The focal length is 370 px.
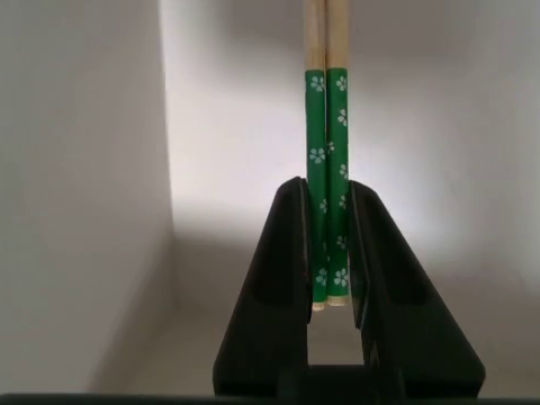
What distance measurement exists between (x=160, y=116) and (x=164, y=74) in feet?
0.070

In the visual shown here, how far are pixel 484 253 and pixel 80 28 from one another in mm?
222

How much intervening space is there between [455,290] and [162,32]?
8.56 inches

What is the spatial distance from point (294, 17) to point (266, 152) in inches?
2.73

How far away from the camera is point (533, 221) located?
0.619 feet

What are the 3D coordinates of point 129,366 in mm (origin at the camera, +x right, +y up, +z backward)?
(-77, -90, -208)

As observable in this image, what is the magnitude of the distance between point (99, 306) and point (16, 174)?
0.259 feet

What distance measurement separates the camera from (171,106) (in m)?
0.203

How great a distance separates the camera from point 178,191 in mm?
226

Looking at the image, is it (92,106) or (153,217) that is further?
(153,217)

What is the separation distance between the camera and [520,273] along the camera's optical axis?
0.663 feet

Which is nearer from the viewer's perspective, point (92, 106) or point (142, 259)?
point (92, 106)

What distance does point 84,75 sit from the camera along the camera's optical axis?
142 mm

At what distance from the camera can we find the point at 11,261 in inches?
4.98

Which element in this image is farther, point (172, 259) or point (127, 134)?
point (172, 259)

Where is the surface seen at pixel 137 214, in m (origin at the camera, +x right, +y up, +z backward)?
(-0.067, -0.006, -0.195)

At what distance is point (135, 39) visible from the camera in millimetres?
167

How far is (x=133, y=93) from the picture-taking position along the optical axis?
6.80 inches

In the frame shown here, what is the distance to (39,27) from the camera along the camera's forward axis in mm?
121

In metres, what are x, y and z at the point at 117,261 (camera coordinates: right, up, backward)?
(-0.074, -0.029, -0.184)

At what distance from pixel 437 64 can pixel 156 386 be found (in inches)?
8.80
